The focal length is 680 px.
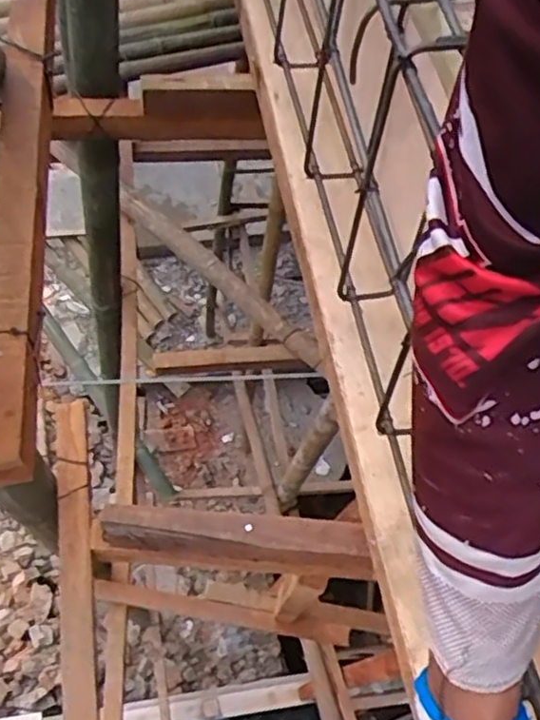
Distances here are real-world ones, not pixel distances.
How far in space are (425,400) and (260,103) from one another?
908 millimetres

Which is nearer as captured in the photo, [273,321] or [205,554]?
[205,554]

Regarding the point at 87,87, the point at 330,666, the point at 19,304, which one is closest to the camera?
the point at 19,304

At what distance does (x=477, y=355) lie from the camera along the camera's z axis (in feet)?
0.918

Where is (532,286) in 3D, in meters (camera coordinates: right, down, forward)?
(0.101, -0.028, 0.268)

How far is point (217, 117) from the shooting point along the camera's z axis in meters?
1.119

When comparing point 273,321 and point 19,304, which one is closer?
point 19,304

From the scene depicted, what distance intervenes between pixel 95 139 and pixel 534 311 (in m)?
1.019

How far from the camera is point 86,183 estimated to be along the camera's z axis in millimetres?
1252

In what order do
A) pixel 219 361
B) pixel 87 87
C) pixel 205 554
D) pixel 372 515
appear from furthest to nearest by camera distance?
pixel 219 361 → pixel 87 87 → pixel 205 554 → pixel 372 515

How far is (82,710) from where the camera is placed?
73.9cm

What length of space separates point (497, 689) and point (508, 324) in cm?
19.1

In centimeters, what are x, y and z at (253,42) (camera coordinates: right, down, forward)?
(-2.7, -50.9, 107.9)

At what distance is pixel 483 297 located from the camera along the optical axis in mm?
279

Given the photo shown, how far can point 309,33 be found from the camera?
0.994m

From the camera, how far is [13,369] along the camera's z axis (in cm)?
50.6

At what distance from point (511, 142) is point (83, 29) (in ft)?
2.968

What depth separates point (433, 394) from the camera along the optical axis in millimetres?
302

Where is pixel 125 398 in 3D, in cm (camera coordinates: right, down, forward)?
(-35.1, 9.4, 163.2)

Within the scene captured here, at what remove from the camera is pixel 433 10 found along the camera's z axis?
64.3cm

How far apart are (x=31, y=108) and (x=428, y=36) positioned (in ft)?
1.255

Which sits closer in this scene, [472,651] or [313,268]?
[472,651]

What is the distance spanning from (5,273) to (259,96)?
2.248 feet
